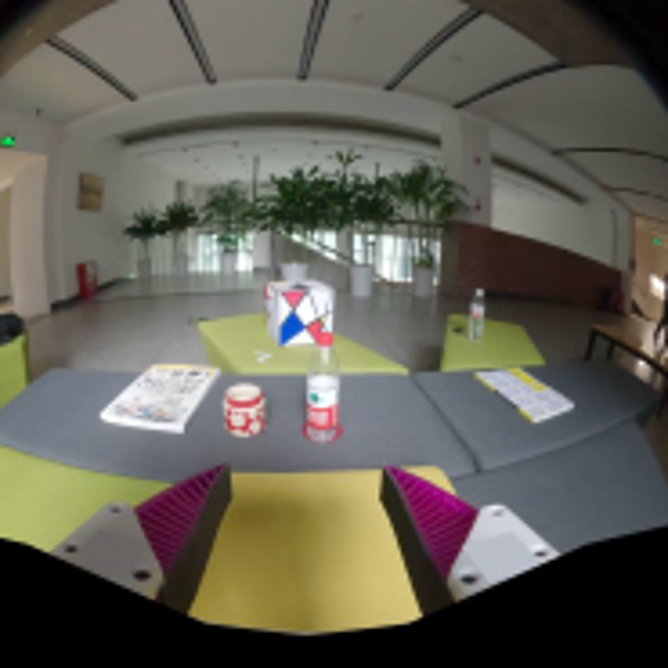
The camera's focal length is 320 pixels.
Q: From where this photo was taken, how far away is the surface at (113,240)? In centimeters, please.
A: roughly 483.8 cm
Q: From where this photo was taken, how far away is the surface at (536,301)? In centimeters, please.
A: roughly 511.3 cm
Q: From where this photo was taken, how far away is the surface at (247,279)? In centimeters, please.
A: roughly 530.7 cm
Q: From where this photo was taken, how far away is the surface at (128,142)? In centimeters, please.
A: roughly 444.0 cm
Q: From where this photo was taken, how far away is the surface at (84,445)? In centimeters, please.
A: roughly 50.9 cm
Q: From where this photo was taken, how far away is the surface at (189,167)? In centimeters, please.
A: roughly 654.7 cm
